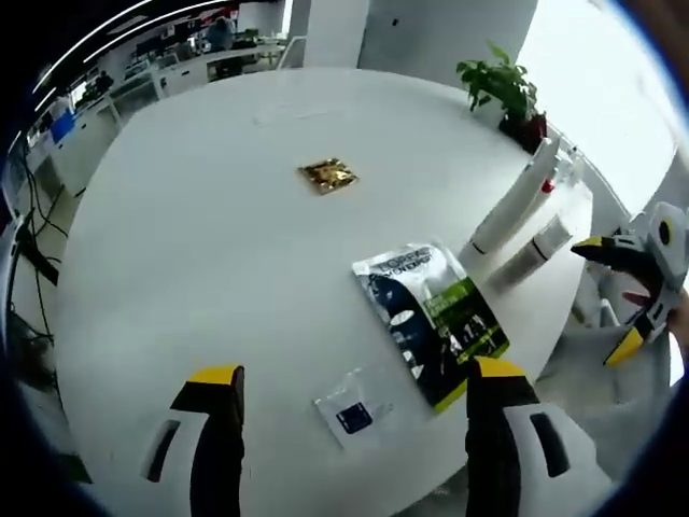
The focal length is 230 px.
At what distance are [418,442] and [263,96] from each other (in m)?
0.731

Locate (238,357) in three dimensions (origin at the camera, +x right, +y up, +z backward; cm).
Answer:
(-9.0, -8.0, -15.8)

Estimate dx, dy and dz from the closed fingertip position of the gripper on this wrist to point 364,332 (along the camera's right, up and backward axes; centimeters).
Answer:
(1.5, -1.2, -6.4)

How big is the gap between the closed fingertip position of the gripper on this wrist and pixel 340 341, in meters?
0.059

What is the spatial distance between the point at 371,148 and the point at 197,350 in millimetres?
374

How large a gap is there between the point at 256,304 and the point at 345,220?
131 millimetres

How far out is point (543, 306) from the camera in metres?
0.233

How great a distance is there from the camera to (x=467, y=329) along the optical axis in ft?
0.651

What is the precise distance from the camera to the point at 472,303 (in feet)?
0.703

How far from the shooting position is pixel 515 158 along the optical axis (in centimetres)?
52.6

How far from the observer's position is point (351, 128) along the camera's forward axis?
15.32 inches

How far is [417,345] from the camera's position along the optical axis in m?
0.183

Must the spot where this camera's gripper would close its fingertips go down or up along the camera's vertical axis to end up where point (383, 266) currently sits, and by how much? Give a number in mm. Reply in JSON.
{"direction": "up", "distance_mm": 43}

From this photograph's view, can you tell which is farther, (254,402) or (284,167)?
(284,167)

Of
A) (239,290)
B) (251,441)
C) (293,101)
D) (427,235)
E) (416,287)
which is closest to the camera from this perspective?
(251,441)

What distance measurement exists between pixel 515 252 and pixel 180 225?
0.456 m

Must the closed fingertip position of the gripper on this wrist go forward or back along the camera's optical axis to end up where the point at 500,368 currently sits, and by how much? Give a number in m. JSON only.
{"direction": "back", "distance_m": 0.044}

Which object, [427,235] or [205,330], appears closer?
[205,330]

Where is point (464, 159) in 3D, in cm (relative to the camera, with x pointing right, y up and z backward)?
(24.4, 20.9, -40.6)

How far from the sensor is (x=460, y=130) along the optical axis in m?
0.518

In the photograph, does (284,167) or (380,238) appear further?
(284,167)

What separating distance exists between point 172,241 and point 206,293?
8.7cm

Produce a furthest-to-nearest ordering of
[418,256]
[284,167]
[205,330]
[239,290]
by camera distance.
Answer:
[284,167]
[418,256]
[239,290]
[205,330]

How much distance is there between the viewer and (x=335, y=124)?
0.390 metres

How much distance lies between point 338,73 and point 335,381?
1.016m

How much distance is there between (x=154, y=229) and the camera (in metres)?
0.205

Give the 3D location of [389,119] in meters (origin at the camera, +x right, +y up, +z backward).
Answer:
(0.092, 0.324, -0.453)
